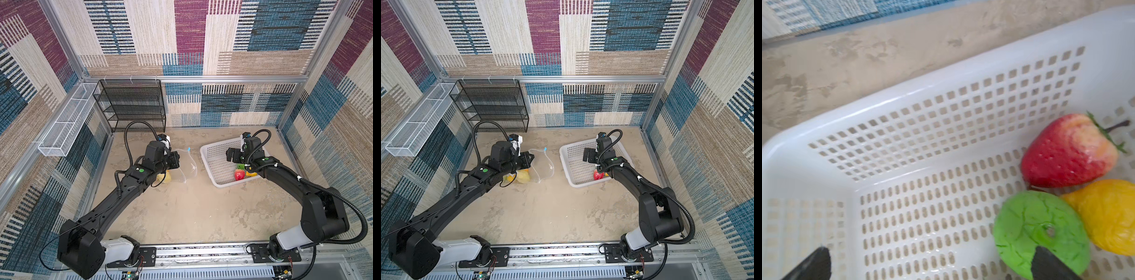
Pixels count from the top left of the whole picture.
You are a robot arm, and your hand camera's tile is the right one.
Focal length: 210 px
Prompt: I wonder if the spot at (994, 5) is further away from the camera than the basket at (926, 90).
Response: Yes.

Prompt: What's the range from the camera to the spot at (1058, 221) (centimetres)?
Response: Roughly 15.6 cm.

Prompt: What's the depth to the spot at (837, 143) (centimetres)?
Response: Roughly 19.0 cm.

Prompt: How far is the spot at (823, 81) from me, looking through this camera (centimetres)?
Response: Roughly 33.5 cm.

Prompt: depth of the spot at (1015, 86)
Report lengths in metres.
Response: Roughly 0.189 m.

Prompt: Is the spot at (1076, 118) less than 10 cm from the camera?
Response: No.

